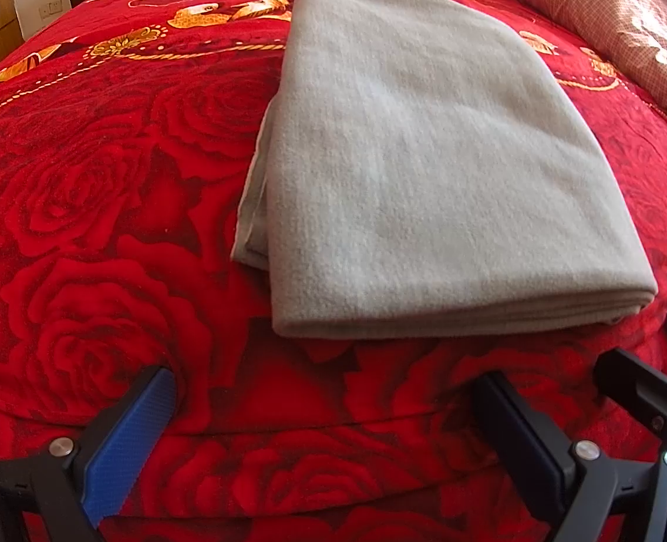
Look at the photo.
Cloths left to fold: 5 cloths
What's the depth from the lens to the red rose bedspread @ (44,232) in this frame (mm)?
110 mm
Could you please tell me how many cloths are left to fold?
There are 5 cloths left to fold.
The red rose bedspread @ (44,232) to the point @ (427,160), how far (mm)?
147 mm
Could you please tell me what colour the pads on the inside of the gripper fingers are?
Blue
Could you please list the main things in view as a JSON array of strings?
["folded grey cloth", "red rose-patterned bedspread", "black gripper fingers with blue pads"]
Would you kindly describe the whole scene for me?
A folded piece of soft grey fabric lies on a red covering printed with large roses and some gold decoration. Two black gripper fingers with blue inner pads reach in from the bottom of the view. Part of a paler patterned fabric can be seen in the top right corner.
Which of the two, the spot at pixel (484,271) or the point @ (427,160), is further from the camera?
the point @ (427,160)
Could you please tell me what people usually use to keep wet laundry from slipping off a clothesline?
Clothes pegs
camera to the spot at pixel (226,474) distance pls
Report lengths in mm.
84 mm
